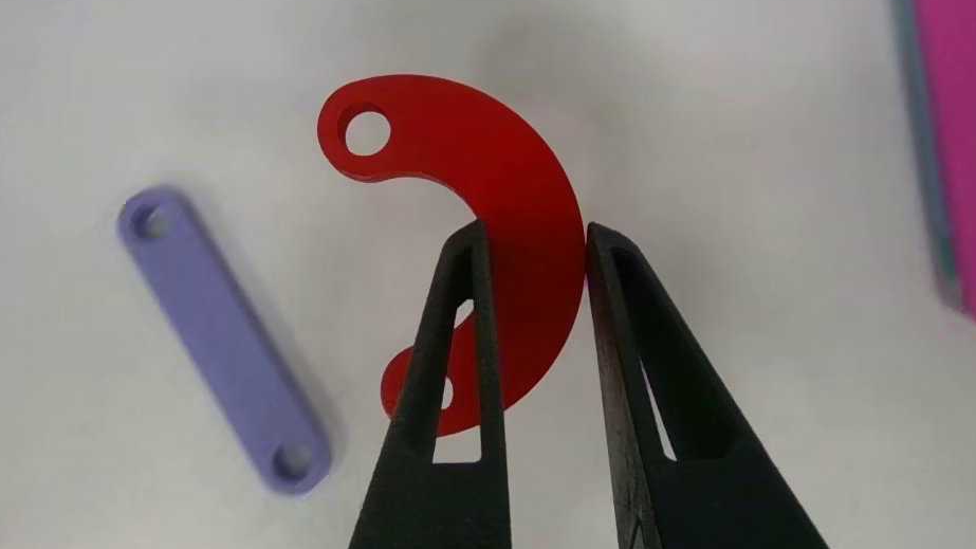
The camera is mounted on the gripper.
Guess the length of the far-edge purple strip. Report lengths in cm. Tell me briefly.
I'd say 9.0 cm.
the depth at the far-edge purple strip? Report lengths in cm. Tell me briefly.
Depth: 17.7 cm.
Would you say the far-edge purple strip is wider than 4.5 cm? Reply YES or NO.
NO
